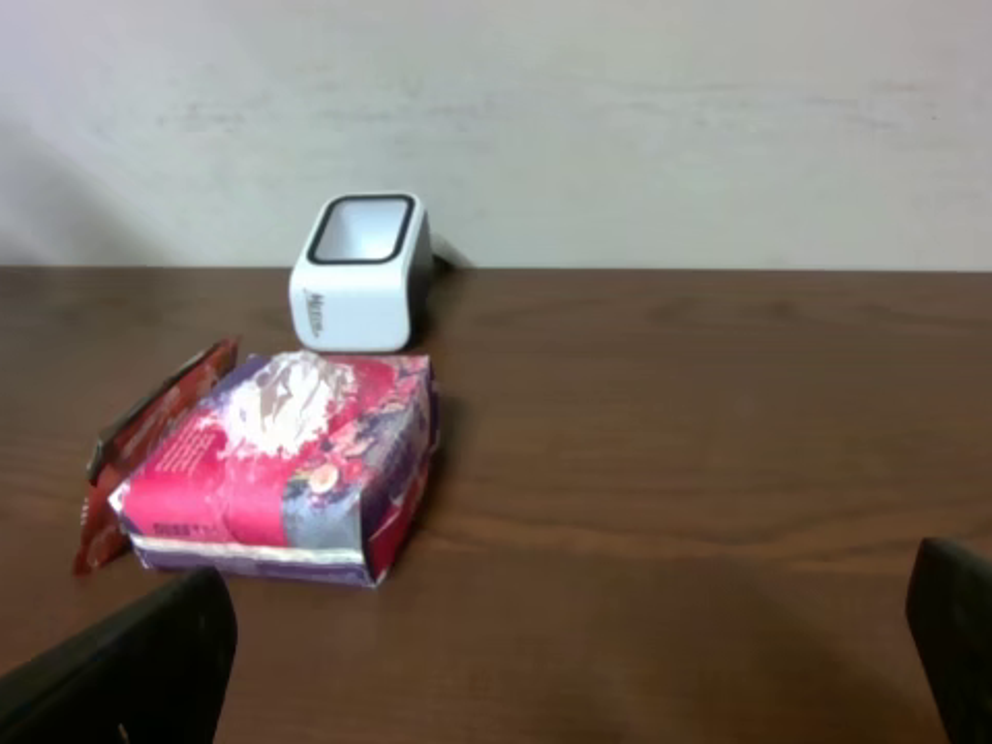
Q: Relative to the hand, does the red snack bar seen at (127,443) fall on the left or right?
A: Left
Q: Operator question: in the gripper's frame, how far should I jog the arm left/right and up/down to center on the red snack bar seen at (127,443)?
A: Left by 232 mm, down by 114 mm
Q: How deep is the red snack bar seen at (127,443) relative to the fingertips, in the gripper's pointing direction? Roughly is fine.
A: 237 mm
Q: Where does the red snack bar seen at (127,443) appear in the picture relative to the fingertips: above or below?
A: Above
